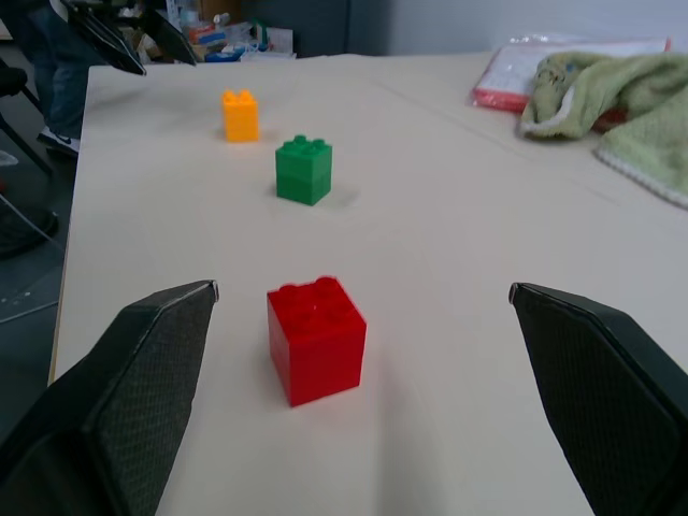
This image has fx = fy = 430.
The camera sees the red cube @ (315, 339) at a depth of 15.1 centimetres.
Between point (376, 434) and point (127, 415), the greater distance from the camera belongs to point (376, 434).
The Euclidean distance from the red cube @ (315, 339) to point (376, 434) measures 4.7 centimetres.
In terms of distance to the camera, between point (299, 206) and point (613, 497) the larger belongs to point (299, 206).
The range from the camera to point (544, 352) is 8.6 centimetres.
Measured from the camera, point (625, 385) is 6.3 centimetres away.
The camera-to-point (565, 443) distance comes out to 7.8 centimetres.
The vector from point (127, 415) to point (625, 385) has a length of 7.3 centimetres.
